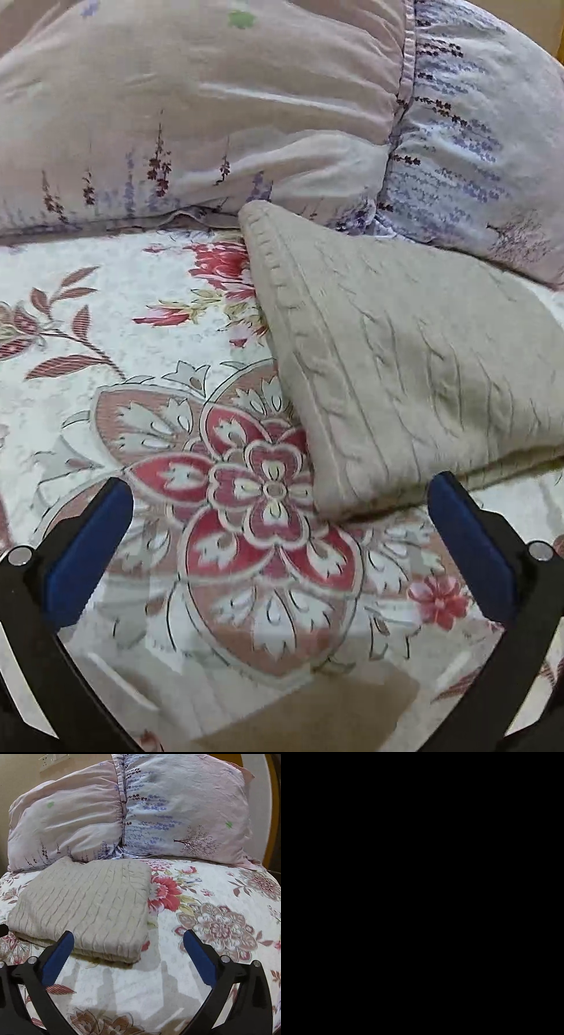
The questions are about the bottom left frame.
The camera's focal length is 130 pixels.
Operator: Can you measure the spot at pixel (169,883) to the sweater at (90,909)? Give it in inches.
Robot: 7.2 in
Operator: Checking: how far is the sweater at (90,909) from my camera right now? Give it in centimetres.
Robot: 16.1 cm
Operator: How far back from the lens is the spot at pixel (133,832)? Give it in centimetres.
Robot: 35.0 cm
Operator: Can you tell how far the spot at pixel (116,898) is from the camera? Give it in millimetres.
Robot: 176 mm
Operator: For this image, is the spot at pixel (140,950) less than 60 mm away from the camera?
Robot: nope
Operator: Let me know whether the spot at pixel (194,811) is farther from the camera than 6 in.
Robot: yep
